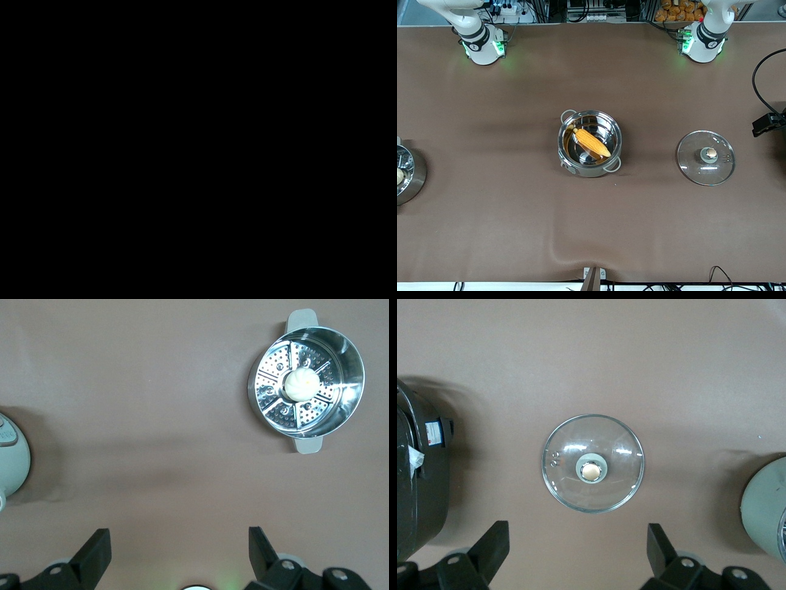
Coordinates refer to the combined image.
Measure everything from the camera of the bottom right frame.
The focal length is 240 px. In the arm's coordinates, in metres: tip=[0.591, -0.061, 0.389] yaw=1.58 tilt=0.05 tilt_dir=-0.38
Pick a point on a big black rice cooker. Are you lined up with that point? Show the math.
Big black rice cooker: at (418, 487)
Spot straight below the gripper: (591, 454)
Error right in the picture ≈ -0.314 m
Error up in the picture ≈ -0.041 m
Picture right, in the arm's axes = (cos(yaw), sin(yaw)) = (cos(1.58), sin(1.58)) = (-0.009, 1.000)
Picture up, in the arm's axes = (-sin(yaw), cos(yaw)) = (-1.000, -0.009)
Move = error right × picture right + error up × picture up = -0.314 × (-0.009, 1.000) + (-0.041) × (-1.000, -0.009) = (0.044, -0.314) m
Goal = tip + move = (0.591, -0.061) + (0.044, -0.314) = (0.635, -0.375) m
Distance to move = √(0.044² + (-0.314)²) = 0.317 m
Lined up (within 0.02 m)? 0.317 ≥ 0.02, so no
